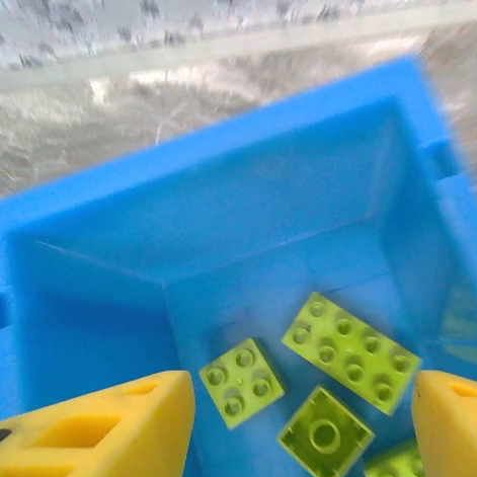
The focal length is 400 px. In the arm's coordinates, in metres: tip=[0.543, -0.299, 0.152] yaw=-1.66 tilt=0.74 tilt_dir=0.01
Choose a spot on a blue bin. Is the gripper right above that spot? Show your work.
Blue bin: pixel (128, 268)
Going straight down, the gripper lands at: (324, 376)
Gap right in the picture ≈ -0.091 m
Gap up in the picture ≈ 0.049 m
Picture right, in the arm's axes = (cos(yaw), sin(yaw)) = (cos(-1.66), sin(-1.66)) = (-0.089, -0.996)
Picture up, in the arm's axes = (-sin(yaw), cos(yaw)) = (0.996, -0.089)
Move = gap right × picture right + gap up × picture up = -0.091 × (-0.089, -0.996) + 0.049 × (0.996, -0.089) = (0.057, 0.086) m
Goal = tip + move = (0.543, -0.299) + (0.057, 0.086) = (0.600, -0.213) m
Distance to move = √(0.057² + 0.086²) = 0.103 m
Lined up (within 0.02 m)? 0.103 ≥ 0.02, so no
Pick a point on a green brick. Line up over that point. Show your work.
Green brick: pixel (326, 334)
Going straight down, the gripper lands at: (324, 376)
Gap right in the picture ≈ 0.002 m
Gap up in the picture ≈ 0.020 m
Picture right, in the arm's axes = (cos(yaw), sin(yaw)) = (cos(-1.66), sin(-1.66)) = (-0.089, -0.996)
Picture up, in the arm's axes = (-sin(yaw), cos(yaw)) = (0.996, -0.089)
Move = gap right × picture right + gap up × picture up = 0.002 × (-0.089, -0.996) + 0.020 × (0.996, -0.089) = (0.020, -0.004) m
Goal = tip + move = (0.543, -0.299) + (0.020, -0.004) = (0.563, -0.303) m
Distance to move = √(0.020² + (-0.004)²) = 0.02040 m
Already lined up (within 0.02 m)? 0.02040 ≥ 0.02, so no
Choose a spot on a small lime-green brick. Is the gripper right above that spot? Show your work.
Small lime-green brick: pixel (243, 385)
Going straight down, the gripper lands at: (324, 376)
Gap right in the picture ≈ -0.039 m
Gap up in the picture ≈ -0.004 m
Picture right, in the arm's axes = (cos(yaw), sin(yaw)) = (cos(-1.66), sin(-1.66)) = (-0.089, -0.996)
Picture up, in the arm's axes = (-sin(yaw), cos(yaw)) = (0.996, -0.089)
Move = gap right × picture right + gap up × picture up = -0.039 × (-0.089, -0.996) + (-0.004) × (0.996, -0.089) = (-0.001, 0.039) m
Goal = tip + move = (0.543, -0.299) + (-0.001, 0.039) = (0.542, -0.260) m
Distance to move = √((-0.001)² + 0.039²) = 0.039 m
Lined up (within 0.02 m)? 0.039 ≥ 0.02, so no
